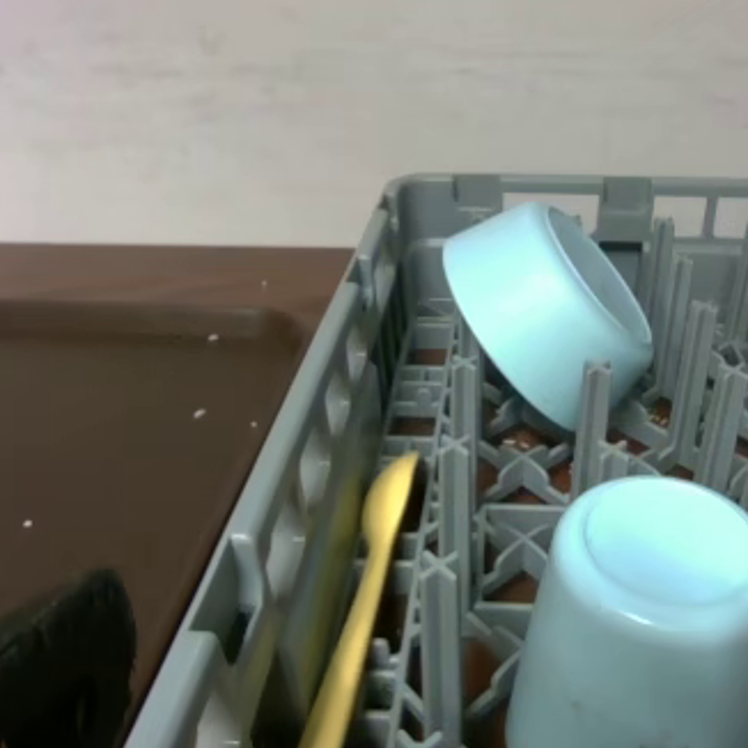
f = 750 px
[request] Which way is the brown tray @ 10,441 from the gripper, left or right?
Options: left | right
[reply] left
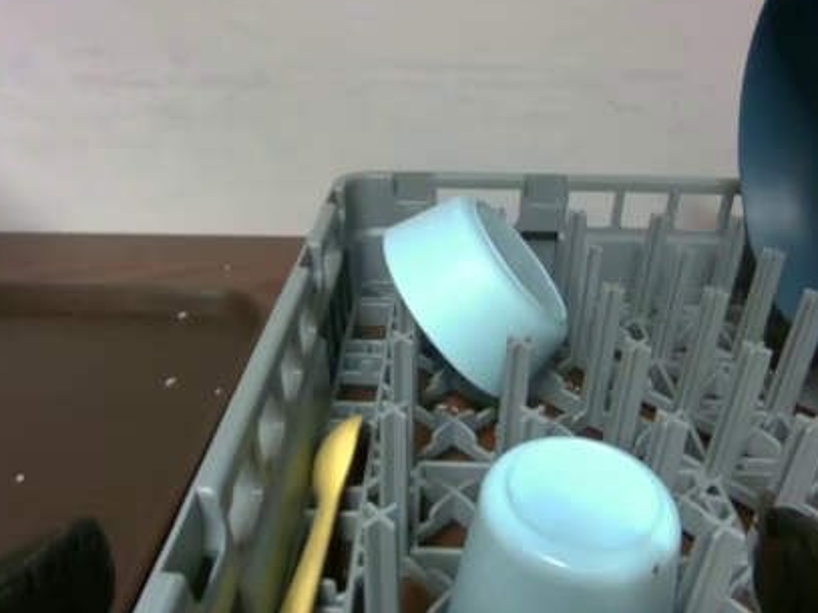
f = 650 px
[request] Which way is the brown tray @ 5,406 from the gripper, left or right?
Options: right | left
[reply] left
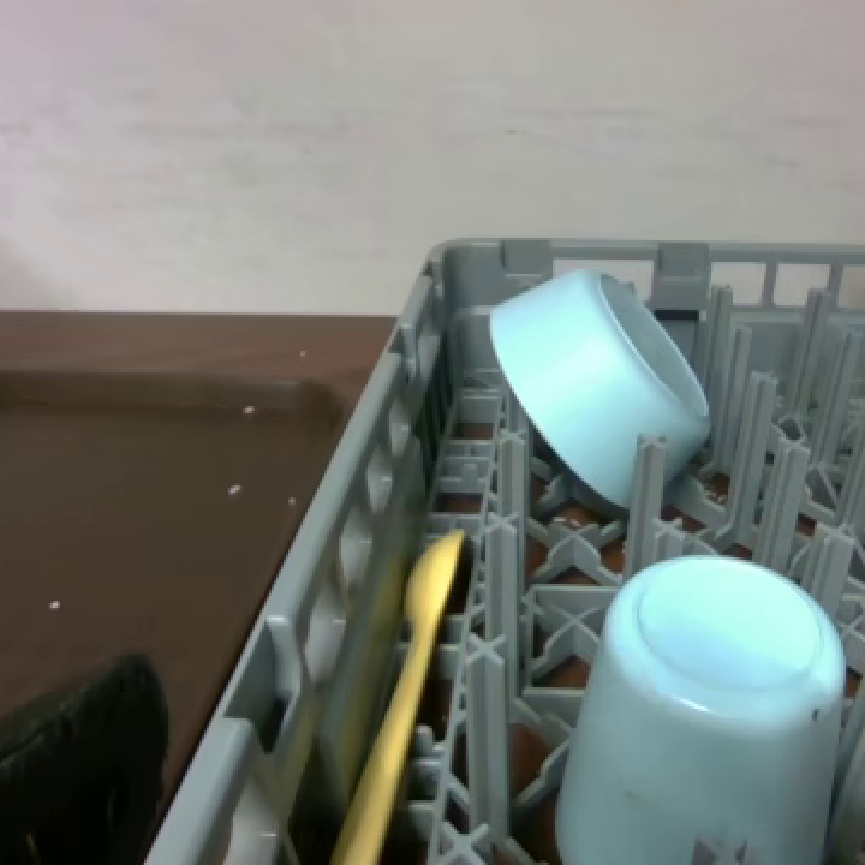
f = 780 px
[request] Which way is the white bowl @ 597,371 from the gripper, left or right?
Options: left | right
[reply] right
